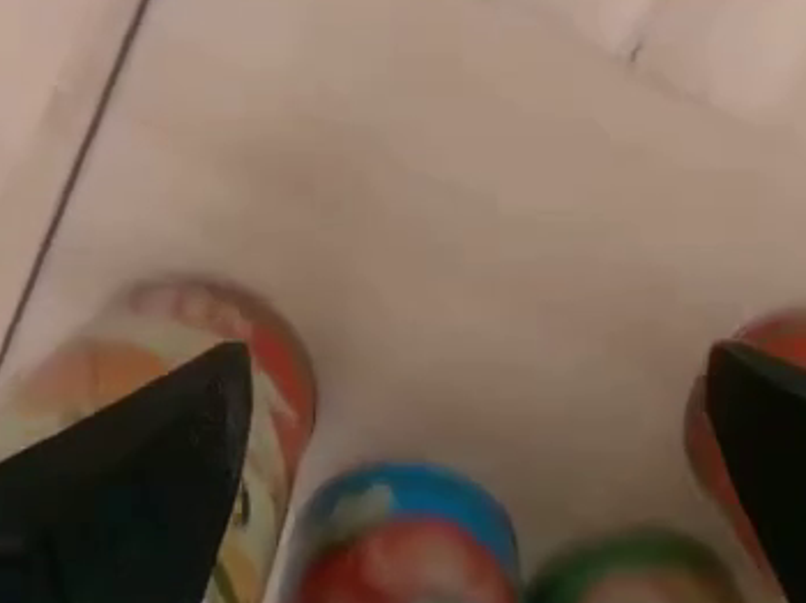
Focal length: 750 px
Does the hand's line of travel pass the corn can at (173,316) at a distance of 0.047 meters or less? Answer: No.
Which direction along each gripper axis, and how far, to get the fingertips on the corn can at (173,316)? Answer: Left by 0.074 meters; down by 0.029 meters; forward by 0.075 meters.
